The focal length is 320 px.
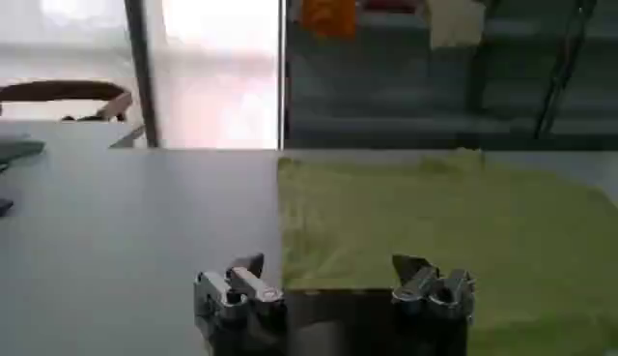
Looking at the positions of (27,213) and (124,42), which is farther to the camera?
(124,42)

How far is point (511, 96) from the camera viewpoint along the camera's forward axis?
1.322 m

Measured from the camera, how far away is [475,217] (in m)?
0.426

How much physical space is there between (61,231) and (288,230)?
0.252 meters

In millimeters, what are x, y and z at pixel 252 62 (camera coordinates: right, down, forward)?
(-294, -608, 1619)

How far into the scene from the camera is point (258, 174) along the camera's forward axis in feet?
1.716

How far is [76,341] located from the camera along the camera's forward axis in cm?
22.9

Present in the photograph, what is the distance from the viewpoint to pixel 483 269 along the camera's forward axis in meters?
0.326

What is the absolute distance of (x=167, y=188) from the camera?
0.464m

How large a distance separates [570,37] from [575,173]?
0.742 metres

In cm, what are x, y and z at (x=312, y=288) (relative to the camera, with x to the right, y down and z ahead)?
(0.2, 9.7, 29.0)

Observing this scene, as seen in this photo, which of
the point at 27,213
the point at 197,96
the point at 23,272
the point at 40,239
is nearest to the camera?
the point at 23,272

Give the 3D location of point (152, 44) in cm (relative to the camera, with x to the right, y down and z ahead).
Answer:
(-78.3, -68.3, 156.7)

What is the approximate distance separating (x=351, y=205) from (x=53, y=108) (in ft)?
6.023

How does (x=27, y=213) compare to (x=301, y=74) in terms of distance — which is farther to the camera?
(x=301, y=74)

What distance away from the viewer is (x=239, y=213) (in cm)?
40.6

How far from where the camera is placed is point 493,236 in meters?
0.383

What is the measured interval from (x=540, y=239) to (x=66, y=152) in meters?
0.759

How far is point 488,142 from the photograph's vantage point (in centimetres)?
147.1

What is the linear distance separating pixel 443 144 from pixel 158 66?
1517mm

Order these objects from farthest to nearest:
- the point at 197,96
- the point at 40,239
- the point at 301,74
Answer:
the point at 197,96
the point at 301,74
the point at 40,239

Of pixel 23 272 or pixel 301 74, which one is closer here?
pixel 23 272

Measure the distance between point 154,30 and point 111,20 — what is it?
204mm
